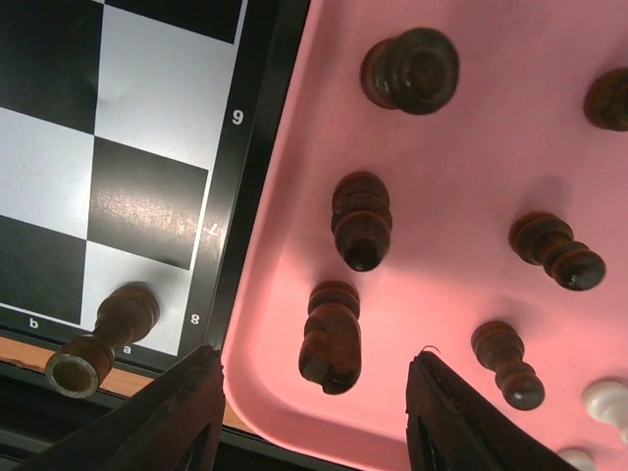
From the camera's point of view, how much farther is the point at (366, 323) than the point at (601, 171) (mm)? Approximately 24 mm
Judging from the image, how far is the point at (223, 364) from the point at (601, 171) (mm)? Approximately 129 mm
Please report the distance between the lens and the point at (223, 364). Measure in mm. Approximately 128 mm
please estimate depth for the point at (148, 257)
Measure in mm. Approximately 114 mm
Tell me the distance from the viewpoint to the point at (510, 23). Measure in mm. Approximately 96 mm
Tell me how far into the scene the point at (32, 319) sits, measured from the camera. Measure in mm. Approximately 125 mm
If I'm looking through this camera, how far away is the point at (210, 333) (mm)? Approximately 123 mm
